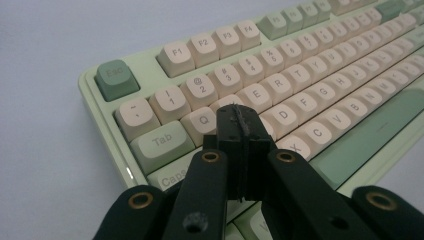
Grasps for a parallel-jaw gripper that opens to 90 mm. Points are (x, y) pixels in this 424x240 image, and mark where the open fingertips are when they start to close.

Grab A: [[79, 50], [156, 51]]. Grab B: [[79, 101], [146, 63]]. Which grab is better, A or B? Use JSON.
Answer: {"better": "B", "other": "misses"}

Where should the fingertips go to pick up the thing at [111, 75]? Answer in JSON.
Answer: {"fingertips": [[79, 98], [148, 68]]}

